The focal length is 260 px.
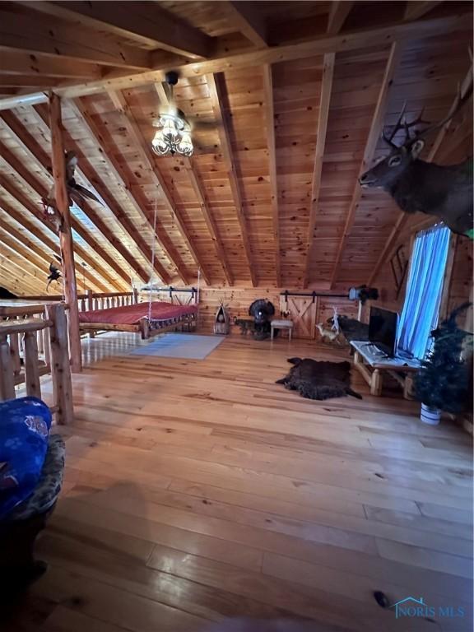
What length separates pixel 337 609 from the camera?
1.12m

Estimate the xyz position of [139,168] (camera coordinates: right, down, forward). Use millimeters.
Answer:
(-1575, -2386, 4250)

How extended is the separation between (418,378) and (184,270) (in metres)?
5.51

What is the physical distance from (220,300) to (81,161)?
13.5 feet

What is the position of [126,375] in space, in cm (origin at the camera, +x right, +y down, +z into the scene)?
(-157, 85, 373)

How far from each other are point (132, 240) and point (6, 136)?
2361 millimetres

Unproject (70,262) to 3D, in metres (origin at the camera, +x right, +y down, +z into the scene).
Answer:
(-2.28, -0.73, 3.61)

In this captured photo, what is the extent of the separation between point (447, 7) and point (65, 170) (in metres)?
4.19

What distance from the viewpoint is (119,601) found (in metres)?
1.13

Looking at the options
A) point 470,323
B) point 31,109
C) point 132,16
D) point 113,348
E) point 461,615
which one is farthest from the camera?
point 113,348

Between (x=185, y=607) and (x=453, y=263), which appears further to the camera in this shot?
(x=453, y=263)

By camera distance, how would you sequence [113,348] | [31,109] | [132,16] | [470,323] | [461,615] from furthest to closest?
[113,348] → [31,109] → [470,323] → [132,16] → [461,615]

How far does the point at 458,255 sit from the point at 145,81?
387 centimetres

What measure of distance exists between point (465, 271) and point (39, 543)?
13.0 ft

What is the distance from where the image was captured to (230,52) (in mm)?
2547

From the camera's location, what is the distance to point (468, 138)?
2600 mm

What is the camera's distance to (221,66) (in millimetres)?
2666

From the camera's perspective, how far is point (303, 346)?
19.1 feet

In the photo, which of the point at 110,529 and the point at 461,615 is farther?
the point at 110,529

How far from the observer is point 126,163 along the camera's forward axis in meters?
4.20

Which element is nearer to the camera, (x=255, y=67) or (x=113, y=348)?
(x=255, y=67)

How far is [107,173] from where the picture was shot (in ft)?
14.4

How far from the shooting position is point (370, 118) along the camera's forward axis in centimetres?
313
